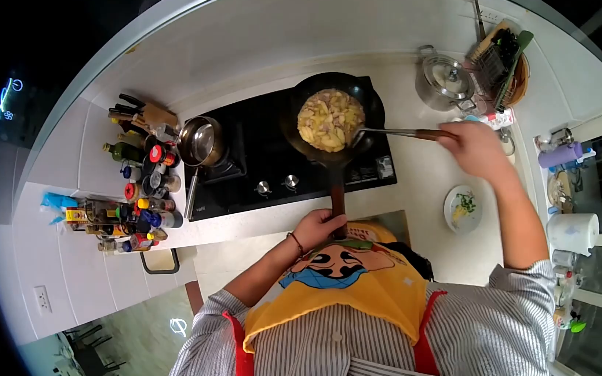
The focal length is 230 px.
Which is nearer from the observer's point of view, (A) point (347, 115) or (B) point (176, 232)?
(A) point (347, 115)

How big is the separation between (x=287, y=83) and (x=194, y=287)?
5.973 feet

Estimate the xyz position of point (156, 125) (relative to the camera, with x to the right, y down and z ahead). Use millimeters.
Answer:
(-583, -254, 750)

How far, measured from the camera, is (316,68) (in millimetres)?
771

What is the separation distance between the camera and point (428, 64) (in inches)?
25.10

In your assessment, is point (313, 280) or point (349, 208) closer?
point (313, 280)

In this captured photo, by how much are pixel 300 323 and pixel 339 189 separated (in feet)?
1.229

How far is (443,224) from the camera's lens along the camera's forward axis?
26.12 inches

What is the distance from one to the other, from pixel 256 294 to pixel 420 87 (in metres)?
0.866

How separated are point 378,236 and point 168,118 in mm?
951

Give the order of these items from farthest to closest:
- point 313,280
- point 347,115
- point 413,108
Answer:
1. point 413,108
2. point 347,115
3. point 313,280

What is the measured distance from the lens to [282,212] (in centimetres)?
75.5

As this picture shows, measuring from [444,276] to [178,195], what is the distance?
1086 mm

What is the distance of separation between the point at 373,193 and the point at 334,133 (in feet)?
0.776

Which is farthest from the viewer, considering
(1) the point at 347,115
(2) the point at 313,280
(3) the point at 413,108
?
(3) the point at 413,108

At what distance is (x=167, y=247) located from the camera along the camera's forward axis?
0.831 meters

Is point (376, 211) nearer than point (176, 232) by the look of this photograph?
Yes

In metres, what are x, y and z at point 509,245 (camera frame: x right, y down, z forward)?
(0.362, 0.097, 0.261)

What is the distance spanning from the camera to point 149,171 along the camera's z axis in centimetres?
79.0

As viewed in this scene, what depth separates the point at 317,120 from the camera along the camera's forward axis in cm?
67.1

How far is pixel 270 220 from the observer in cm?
76.6

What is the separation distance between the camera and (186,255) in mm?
997

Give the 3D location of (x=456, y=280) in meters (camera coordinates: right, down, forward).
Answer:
(0.572, 0.343, 0.649)
